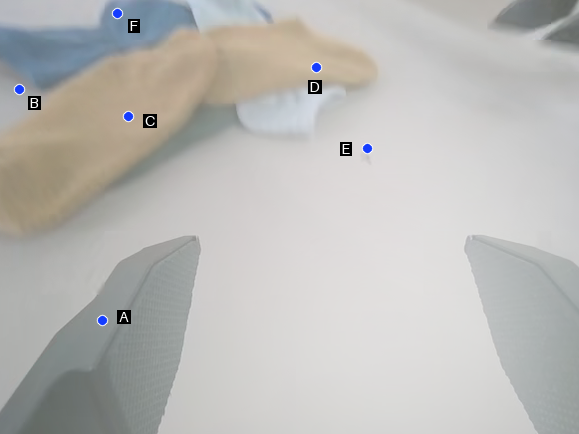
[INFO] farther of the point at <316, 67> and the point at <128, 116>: The point at <316, 67>.
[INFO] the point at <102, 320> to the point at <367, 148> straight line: 223mm.
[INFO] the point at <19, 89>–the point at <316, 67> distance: 204mm.
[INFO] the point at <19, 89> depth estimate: 264mm.
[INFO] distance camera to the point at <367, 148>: 261mm.
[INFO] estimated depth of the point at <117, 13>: 292mm.
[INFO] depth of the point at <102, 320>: 63mm.
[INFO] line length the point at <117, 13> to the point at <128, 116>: 119mm.
